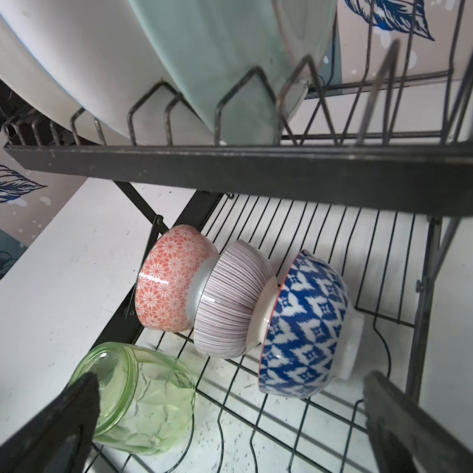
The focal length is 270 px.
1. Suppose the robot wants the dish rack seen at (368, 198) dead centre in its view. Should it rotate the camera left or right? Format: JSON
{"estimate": "right"}
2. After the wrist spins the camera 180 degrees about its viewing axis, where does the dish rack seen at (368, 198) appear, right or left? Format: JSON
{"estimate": "left"}
